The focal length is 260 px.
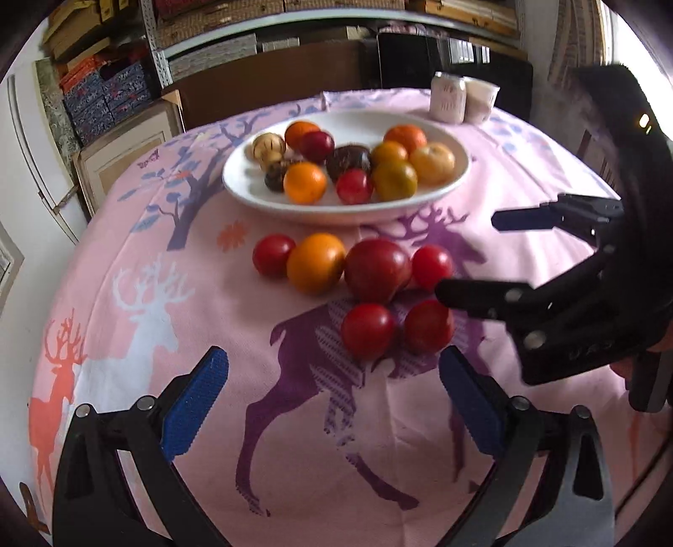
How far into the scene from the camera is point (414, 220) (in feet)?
0.667

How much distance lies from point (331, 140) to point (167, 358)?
0.248 m

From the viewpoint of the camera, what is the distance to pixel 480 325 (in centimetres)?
14.3

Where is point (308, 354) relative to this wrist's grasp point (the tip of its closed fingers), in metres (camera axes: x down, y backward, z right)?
(0.009, -0.013, -0.014)

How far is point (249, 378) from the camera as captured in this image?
135 millimetres

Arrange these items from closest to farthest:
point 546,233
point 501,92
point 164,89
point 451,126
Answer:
point 546,233 < point 451,126 < point 164,89 < point 501,92

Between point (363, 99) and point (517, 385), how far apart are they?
0.543 metres

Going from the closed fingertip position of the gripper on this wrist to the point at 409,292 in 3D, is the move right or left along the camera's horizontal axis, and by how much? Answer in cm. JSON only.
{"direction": "right", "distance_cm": 5.0}

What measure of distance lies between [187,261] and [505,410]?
0.231m

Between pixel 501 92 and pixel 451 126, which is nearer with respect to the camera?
pixel 451 126

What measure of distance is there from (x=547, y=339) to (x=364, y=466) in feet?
0.327

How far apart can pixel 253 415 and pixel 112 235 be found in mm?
292

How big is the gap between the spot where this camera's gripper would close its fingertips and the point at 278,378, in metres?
0.038

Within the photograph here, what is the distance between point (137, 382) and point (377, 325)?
16.5cm

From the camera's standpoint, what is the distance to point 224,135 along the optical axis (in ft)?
1.251

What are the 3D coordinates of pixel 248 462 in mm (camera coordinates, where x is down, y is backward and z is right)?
(97, -105, -44)

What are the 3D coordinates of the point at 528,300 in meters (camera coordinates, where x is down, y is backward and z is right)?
(0.009, -0.077, 0.074)

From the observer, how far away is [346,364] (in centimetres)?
13.8

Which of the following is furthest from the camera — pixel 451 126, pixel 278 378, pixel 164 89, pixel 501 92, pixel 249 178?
pixel 501 92

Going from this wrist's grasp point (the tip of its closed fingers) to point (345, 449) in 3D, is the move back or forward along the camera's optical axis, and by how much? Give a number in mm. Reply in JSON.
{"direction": "back", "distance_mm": 22}

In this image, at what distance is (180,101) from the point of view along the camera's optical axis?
2.467 feet

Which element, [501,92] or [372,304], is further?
[501,92]

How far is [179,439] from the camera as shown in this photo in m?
0.061

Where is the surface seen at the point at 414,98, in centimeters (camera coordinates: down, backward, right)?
(-39.6, -45.2, 17.9)

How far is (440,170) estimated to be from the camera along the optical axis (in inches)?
7.88

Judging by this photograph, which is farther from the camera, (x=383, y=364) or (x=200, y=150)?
(x=200, y=150)

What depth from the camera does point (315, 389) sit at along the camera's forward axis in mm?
129
